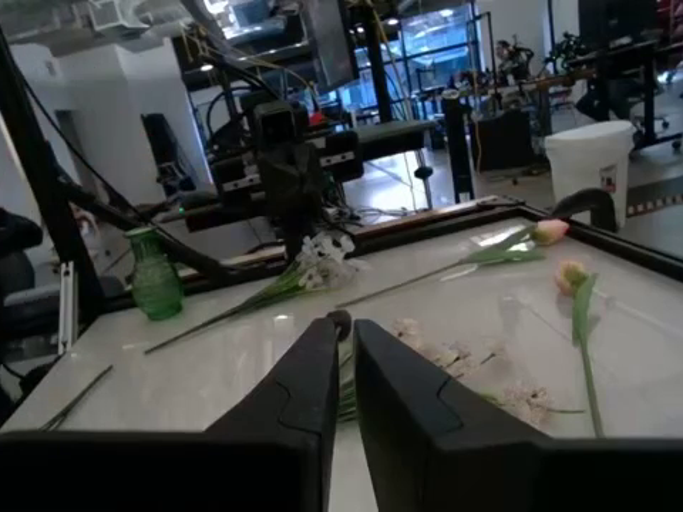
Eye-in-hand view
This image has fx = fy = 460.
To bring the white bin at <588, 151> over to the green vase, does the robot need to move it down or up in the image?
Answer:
down
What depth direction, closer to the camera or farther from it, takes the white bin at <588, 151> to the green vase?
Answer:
closer
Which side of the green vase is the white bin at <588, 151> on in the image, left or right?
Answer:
right
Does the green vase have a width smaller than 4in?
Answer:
yes
